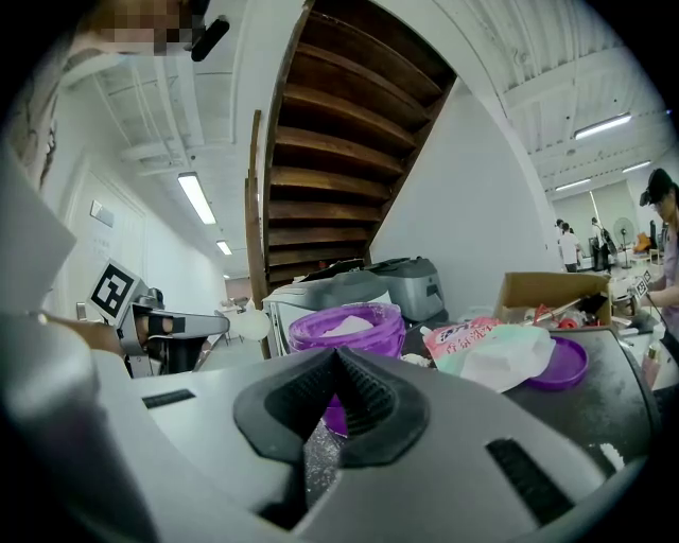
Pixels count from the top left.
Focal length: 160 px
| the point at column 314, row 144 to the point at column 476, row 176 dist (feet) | 3.8 |
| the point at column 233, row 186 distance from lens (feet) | 6.0 |
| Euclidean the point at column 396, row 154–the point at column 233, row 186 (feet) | 6.9 |
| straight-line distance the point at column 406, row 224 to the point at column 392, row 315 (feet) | 4.7 |
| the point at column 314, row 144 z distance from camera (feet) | 2.9 |
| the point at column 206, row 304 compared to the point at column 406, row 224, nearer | point at column 406, row 224 |
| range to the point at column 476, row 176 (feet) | 2.8 |
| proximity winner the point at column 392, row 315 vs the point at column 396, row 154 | point at column 392, row 315 |
